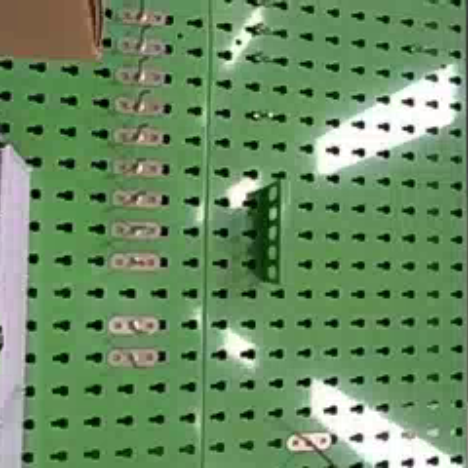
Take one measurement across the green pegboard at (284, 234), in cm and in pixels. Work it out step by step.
Physical span ≈ 84.8 cm
Edge pixels: (32, 234), (465, 234)
Span in pixels = 465 - 32 = 433 px
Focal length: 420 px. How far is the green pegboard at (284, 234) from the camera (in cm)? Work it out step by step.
Distance = focal length × physical span / span in pixels = 420 × 84.8 / 433 = 82.3 cm
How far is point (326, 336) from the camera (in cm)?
80.1
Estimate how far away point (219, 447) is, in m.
0.771
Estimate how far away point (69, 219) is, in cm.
73.1
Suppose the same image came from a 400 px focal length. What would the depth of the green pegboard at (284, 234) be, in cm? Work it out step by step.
Distance = focal length × physical span / span in pixels = 400 × 84.8 / 433 = 78.3 cm
